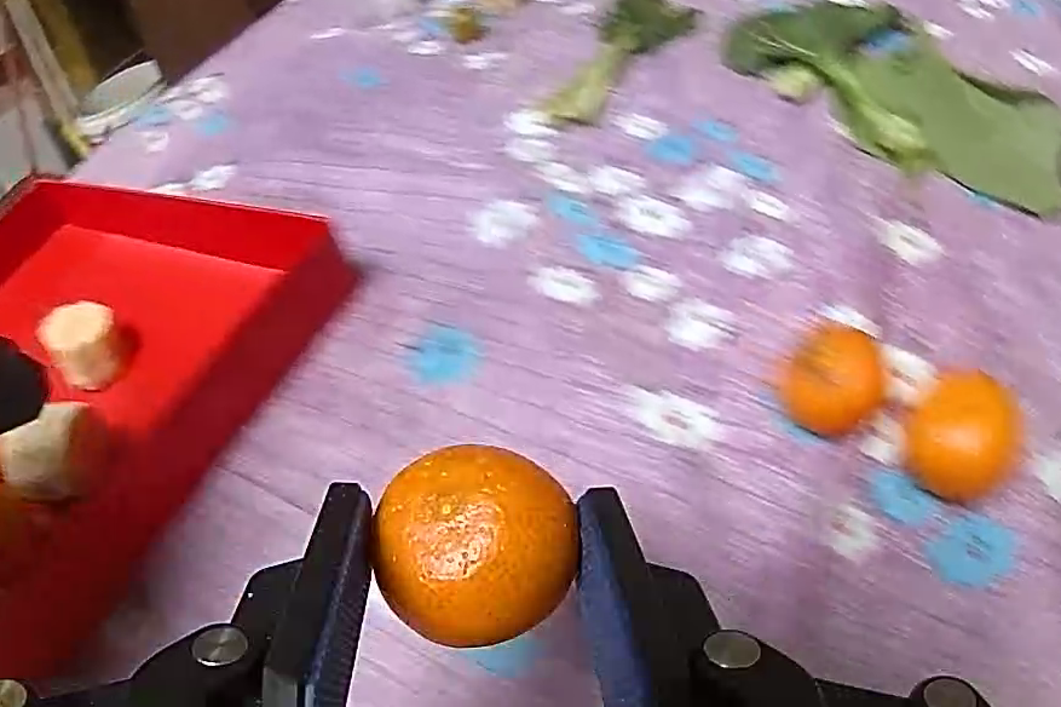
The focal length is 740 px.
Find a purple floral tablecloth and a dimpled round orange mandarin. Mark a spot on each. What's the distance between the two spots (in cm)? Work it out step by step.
Purple floral tablecloth: pixel (719, 226), depth ≈ 27.3 cm
Dimpled round orange mandarin: pixel (474, 546), depth ≈ 10.5 cm
Gap in the image plane ≈ 11.7 cm
Depth gap = 27.3 − 10.5 = 16.8 cm
Total distance = √(gap in the image plane² + depth gap²) = √(11.7² + 16.8²) = 20.5 cm
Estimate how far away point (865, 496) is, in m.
0.18
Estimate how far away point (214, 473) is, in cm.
24.1
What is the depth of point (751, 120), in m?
0.32
